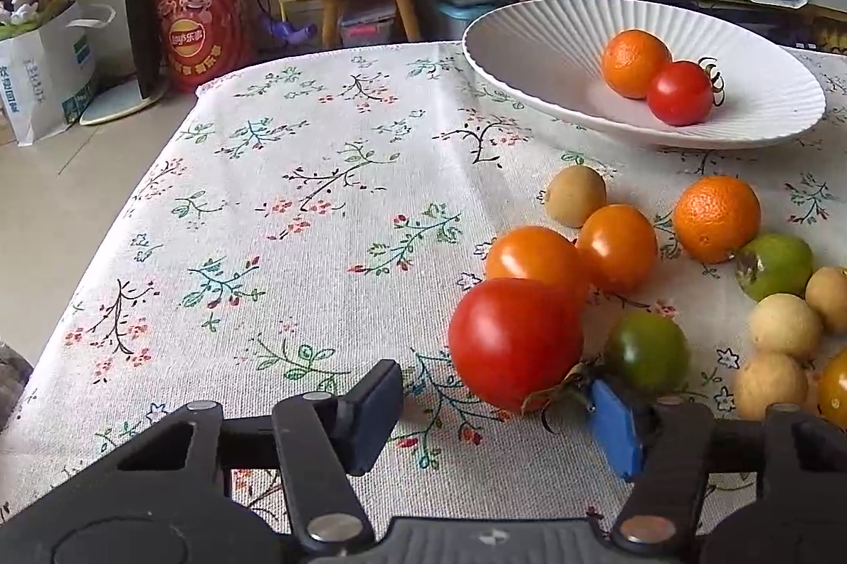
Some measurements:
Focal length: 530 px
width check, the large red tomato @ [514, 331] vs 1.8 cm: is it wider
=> yes
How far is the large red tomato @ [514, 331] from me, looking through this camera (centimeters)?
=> The large red tomato @ [514, 331] has a depth from the camera of 13.6 cm.
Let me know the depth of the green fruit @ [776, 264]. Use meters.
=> The distance from the camera to the green fruit @ [776, 264] is 0.176 m.
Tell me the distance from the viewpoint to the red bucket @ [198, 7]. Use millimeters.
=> The red bucket @ [198, 7] appears at a camera distance of 980 mm.
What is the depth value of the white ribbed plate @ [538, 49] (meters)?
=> The estimated depth of the white ribbed plate @ [538, 49] from the camera is 0.308 m.
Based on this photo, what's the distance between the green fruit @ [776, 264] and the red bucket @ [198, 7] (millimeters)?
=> As the crow flies, the green fruit @ [776, 264] to the red bucket @ [198, 7] is 1251 mm.
